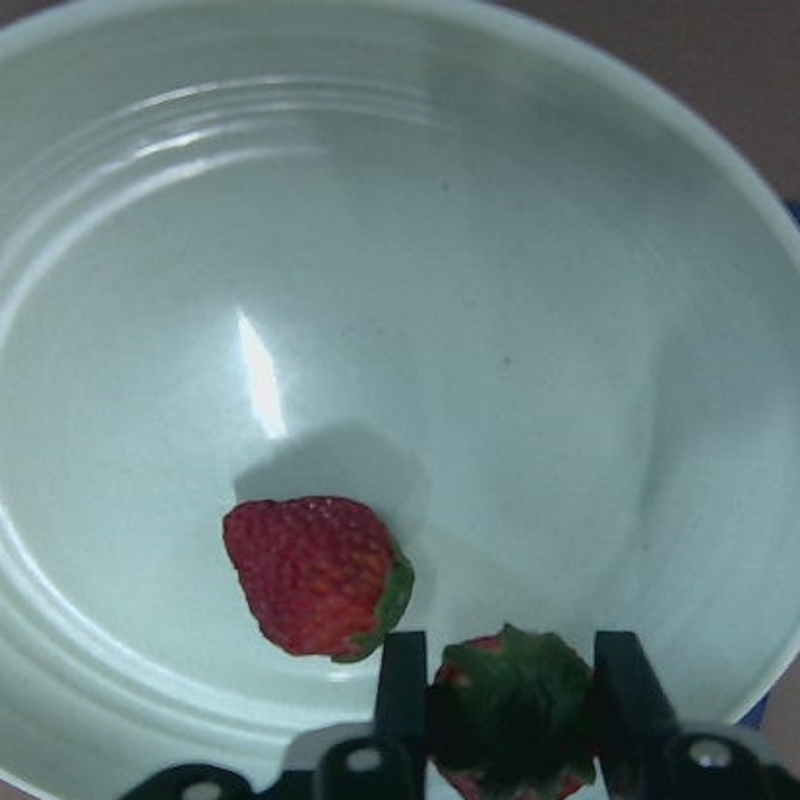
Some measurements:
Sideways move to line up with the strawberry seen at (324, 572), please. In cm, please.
3.5 centimeters left
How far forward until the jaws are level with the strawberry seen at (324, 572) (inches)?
0.5 inches
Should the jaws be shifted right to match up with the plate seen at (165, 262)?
nope
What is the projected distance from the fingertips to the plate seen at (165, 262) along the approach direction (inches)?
0.3 inches
